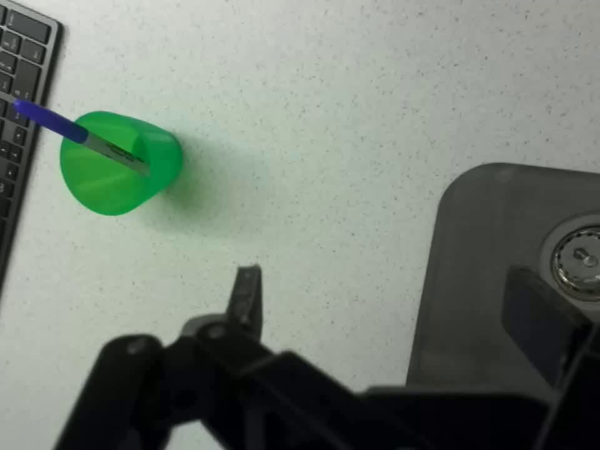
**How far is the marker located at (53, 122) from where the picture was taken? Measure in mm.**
317 mm

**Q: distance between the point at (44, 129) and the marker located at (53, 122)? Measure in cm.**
14.1 cm

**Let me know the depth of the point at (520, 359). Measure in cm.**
38.9 cm

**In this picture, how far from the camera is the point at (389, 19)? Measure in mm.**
353 mm

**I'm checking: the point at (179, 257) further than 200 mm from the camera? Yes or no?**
yes

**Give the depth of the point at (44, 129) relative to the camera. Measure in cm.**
43.6 cm

